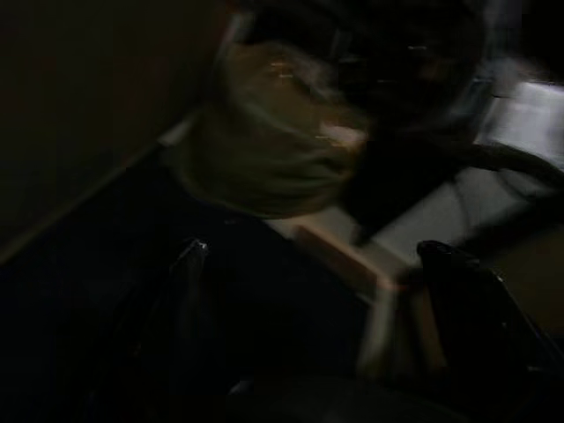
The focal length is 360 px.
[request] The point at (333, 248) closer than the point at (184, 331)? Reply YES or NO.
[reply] NO.
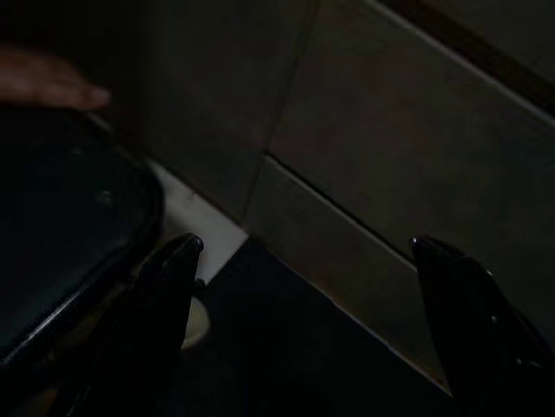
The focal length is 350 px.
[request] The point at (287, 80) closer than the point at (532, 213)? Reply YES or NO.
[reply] NO.
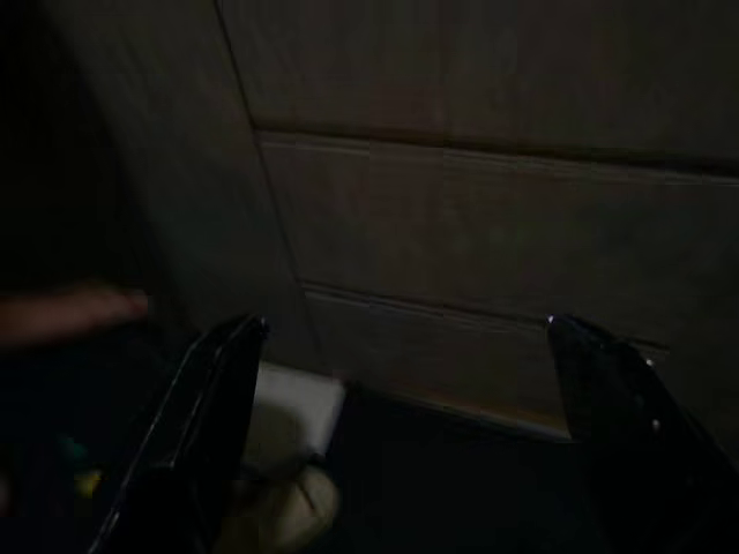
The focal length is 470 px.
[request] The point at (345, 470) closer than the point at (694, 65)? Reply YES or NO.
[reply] NO.
